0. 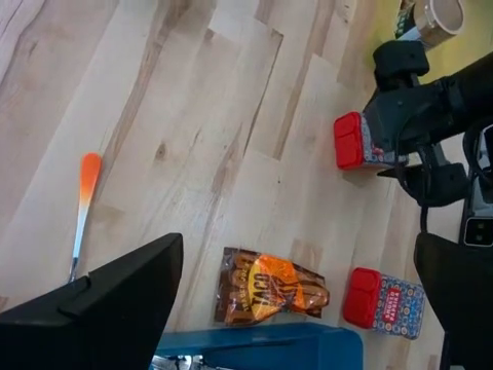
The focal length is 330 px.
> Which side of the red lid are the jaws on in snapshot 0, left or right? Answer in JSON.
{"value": "left"}
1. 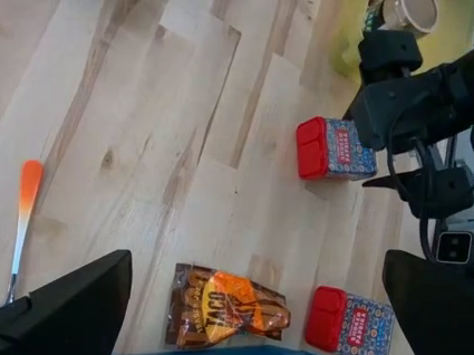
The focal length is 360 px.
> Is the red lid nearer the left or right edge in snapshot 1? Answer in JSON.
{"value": "right"}
